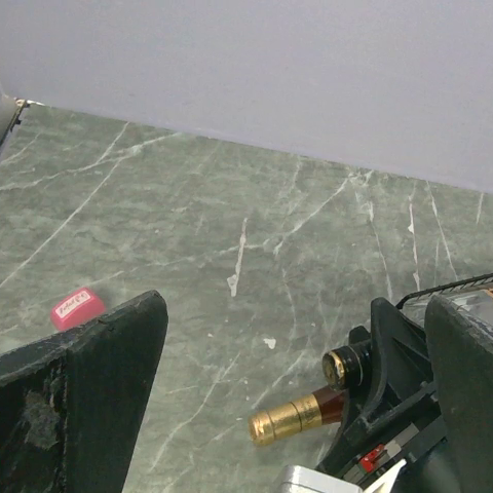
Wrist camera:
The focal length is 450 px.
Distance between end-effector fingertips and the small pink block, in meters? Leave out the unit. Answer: 0.314
